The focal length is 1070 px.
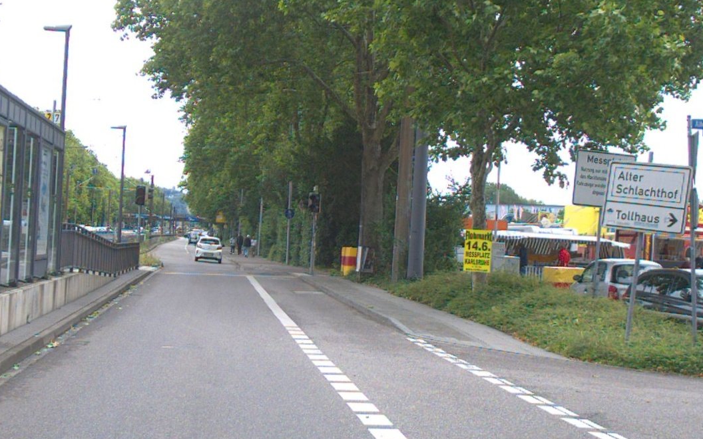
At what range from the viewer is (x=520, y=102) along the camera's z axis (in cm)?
2152

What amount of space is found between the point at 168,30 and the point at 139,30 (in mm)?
1128

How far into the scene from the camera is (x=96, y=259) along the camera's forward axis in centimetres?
2578

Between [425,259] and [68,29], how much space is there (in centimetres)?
1628

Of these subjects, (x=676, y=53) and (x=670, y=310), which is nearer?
(x=670, y=310)

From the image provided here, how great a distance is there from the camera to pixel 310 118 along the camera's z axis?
44.9 meters

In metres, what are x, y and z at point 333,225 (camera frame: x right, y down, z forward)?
(-0.84, 0.27, 49.62)

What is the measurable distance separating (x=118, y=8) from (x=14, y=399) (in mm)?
31511

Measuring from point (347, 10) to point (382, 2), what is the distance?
17.1 ft

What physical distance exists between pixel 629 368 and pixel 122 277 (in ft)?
65.3

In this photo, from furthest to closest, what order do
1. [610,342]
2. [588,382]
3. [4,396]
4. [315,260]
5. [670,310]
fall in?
[315,260]
[670,310]
[610,342]
[588,382]
[4,396]

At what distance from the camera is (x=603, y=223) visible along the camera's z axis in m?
17.0

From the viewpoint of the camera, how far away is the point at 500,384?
11858 millimetres

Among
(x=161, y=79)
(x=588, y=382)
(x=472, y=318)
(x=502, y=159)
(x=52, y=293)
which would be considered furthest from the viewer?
(x=161, y=79)

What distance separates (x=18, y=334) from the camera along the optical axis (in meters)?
14.1

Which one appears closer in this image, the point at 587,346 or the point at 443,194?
the point at 587,346

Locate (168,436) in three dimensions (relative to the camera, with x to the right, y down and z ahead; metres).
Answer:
(-1.38, 1.56, 8.01)

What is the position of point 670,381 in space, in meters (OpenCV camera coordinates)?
(3.98, 1.95, 13.91)

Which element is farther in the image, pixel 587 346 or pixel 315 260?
pixel 315 260

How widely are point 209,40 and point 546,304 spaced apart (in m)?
20.0

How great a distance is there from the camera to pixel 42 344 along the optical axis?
13.9 metres

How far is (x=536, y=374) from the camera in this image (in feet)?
43.4

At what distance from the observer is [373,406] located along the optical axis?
988 centimetres
